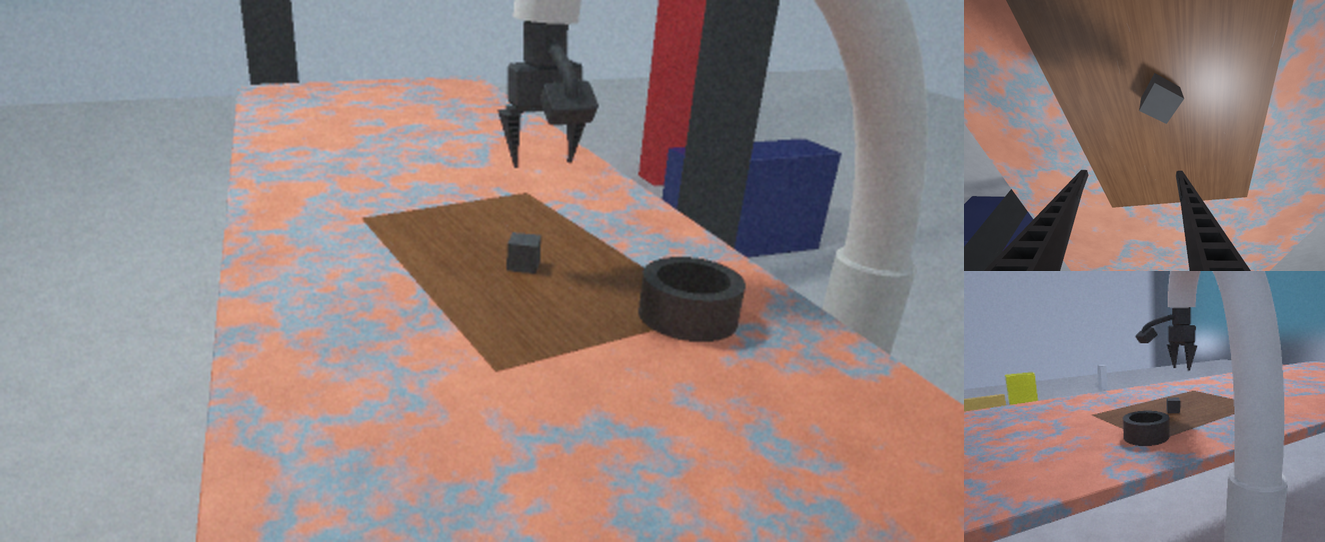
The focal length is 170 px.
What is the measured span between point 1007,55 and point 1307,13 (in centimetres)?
32.2

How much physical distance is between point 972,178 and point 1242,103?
2.013 metres

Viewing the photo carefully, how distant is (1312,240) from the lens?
180.6 cm

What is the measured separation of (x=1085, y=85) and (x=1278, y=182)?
14.10 inches

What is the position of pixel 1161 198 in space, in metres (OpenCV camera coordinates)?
(0.033, 0.126, 0.347)

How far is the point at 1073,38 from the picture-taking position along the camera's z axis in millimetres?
188

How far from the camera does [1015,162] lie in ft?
0.999

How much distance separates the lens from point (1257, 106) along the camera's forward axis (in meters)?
0.223

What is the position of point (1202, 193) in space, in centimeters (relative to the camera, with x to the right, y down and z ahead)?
(11.2, 11.3, 33.3)

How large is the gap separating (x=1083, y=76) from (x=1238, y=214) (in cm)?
40.0

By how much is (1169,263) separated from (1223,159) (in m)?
0.447

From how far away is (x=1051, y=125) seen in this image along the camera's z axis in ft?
0.839

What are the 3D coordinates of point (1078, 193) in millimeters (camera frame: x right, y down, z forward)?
(-41, 36, 108)

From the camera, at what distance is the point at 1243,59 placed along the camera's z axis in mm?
191

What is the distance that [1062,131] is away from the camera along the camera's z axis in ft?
0.858

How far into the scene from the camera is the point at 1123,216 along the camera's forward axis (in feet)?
1.289

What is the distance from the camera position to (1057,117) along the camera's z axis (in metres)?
0.248
